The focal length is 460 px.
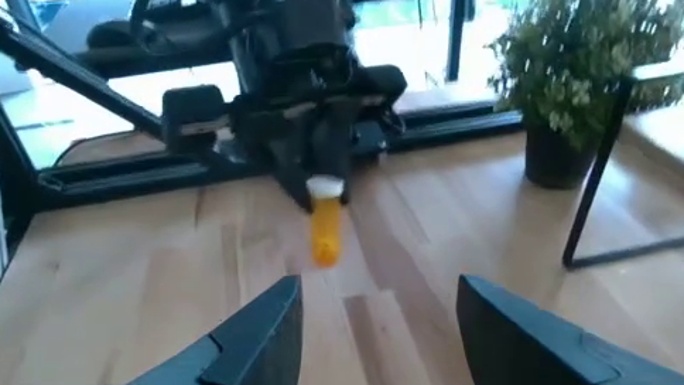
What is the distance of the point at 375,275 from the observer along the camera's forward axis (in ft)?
1.38

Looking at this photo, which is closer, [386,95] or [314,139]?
[314,139]

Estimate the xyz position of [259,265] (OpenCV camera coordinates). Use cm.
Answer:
(-8.0, 7.0, 44.0)

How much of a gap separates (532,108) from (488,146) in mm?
174

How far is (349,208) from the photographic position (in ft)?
1.66

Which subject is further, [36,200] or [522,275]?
[36,200]

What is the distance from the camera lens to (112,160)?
0.59m

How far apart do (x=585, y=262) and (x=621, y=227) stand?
7.6 centimetres

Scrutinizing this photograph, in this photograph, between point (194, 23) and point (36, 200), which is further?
point (194, 23)

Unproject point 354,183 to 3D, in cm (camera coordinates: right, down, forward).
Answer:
(1.4, -1.0, 54.7)

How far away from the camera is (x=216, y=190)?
551 millimetres

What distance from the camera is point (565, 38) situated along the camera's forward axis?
15.87 inches

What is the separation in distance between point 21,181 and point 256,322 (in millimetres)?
544

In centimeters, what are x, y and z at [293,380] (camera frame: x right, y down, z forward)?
(-1.0, 3.8, 9.0)

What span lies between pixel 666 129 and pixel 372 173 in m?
0.37

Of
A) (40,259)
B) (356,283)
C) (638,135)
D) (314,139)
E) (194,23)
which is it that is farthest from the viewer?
(194,23)

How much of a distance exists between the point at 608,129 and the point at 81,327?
1.491 feet

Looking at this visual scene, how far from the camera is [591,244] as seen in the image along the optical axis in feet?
1.44

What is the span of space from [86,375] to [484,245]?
362 mm

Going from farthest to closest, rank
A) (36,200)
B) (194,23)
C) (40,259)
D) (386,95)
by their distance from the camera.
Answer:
(194,23) → (36,200) → (40,259) → (386,95)

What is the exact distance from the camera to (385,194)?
1.727ft

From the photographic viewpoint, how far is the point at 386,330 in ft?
1.21

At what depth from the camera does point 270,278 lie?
0.43m
